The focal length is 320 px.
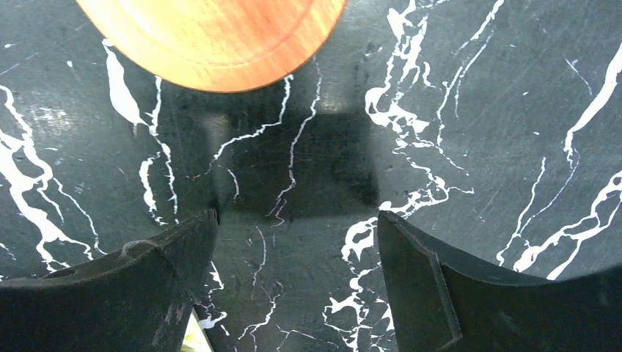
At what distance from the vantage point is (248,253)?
0.166 meters

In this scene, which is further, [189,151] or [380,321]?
[380,321]

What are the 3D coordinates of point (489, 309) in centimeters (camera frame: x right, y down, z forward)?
(3.3, 2.4, 5.8)

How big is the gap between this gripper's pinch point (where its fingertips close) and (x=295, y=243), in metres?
0.023

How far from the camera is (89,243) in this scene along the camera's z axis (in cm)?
15.4

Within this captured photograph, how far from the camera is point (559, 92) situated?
0.443 feet

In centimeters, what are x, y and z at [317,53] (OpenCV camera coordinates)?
(0.2, -4.7, 11.9)

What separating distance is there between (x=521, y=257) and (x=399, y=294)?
0.118 metres

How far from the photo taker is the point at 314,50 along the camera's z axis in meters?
0.111

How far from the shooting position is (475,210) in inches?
6.48

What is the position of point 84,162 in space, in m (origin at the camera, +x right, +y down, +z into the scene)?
(-0.095, -0.007, 0.132)

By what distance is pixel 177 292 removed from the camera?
105 mm

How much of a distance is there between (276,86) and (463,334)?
101 millimetres

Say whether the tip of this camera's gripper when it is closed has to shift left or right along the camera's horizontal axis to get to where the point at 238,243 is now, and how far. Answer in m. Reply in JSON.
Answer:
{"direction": "left", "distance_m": 0.030}

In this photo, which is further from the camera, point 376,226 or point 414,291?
point 376,226

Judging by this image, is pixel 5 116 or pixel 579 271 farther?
pixel 579 271

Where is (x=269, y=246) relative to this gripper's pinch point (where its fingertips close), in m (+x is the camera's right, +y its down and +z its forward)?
(-0.014, 0.017, 0.016)

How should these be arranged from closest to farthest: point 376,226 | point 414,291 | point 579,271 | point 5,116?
1. point 414,291
2. point 5,116
3. point 376,226
4. point 579,271

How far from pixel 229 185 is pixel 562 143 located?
0.516 ft

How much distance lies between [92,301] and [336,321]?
16.5cm

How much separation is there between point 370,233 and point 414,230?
54 mm

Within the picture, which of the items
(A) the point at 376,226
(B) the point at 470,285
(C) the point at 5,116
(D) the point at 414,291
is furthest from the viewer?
(A) the point at 376,226

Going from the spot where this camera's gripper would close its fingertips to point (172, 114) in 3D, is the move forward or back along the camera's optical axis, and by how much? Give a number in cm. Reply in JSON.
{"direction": "back", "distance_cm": 2.4}

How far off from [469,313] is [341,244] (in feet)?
0.345

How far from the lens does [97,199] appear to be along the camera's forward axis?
5.59 inches

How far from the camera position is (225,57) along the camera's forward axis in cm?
11.0

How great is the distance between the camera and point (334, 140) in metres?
0.138
